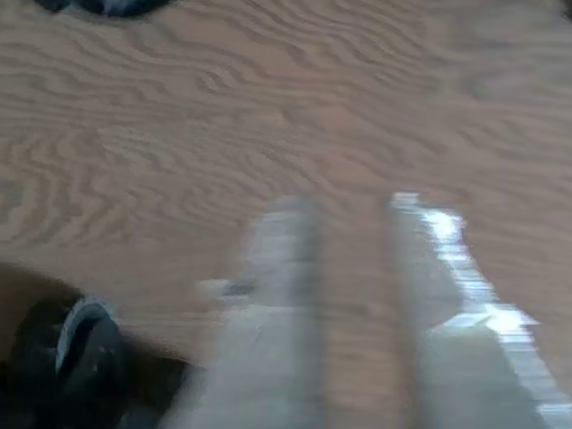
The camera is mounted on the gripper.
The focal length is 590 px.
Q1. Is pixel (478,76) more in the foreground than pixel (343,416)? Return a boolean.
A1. True

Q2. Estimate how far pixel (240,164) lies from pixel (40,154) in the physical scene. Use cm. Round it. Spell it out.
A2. Twenty centimetres.

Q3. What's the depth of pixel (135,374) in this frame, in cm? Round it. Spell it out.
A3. Seventy-one centimetres.

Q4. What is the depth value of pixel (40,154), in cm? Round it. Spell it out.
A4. Fifty-eight centimetres.

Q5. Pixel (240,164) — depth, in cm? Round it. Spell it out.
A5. Fifty-six centimetres.

